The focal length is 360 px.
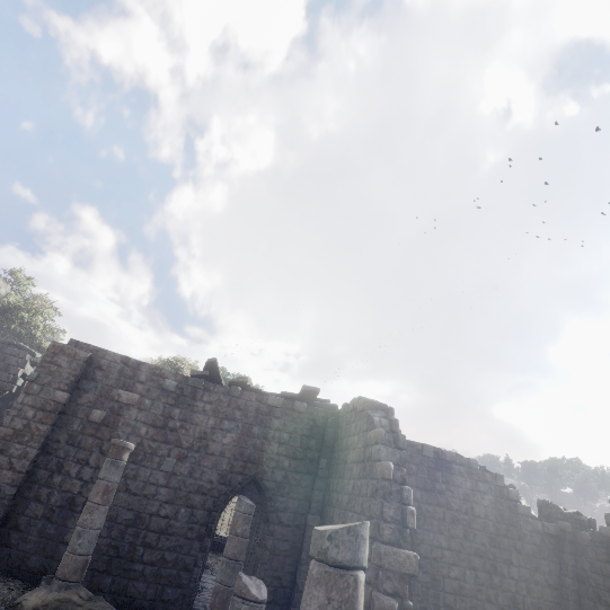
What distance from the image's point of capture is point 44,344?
25.4 m

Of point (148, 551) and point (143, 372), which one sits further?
point (143, 372)

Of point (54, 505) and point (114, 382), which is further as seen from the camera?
point (114, 382)

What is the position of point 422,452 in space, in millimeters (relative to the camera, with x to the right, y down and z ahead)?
(4456, 5748, 13786)

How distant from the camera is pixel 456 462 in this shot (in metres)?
14.0

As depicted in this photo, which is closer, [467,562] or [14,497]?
[14,497]

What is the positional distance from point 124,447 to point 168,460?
10.3 feet

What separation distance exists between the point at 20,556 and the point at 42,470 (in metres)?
2.23

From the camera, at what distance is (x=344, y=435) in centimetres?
1190

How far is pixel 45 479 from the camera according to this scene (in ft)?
34.0

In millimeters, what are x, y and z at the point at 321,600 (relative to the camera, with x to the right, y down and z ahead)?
(131, 2403, 2810)

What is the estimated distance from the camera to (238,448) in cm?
1222

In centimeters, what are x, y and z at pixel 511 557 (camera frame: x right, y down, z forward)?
(739, 917, 1292)

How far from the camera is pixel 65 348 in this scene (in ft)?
38.6

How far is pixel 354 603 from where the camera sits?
2804 mm

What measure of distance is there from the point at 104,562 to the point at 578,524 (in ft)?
54.5

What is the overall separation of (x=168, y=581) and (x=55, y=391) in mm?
6748

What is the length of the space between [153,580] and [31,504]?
4.27 meters

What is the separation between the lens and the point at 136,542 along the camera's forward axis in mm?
10274

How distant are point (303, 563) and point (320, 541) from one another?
388 inches

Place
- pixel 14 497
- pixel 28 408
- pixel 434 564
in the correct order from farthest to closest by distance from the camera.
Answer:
1. pixel 434 564
2. pixel 28 408
3. pixel 14 497

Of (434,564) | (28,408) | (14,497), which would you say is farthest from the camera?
(434,564)

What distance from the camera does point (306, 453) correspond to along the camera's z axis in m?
12.7
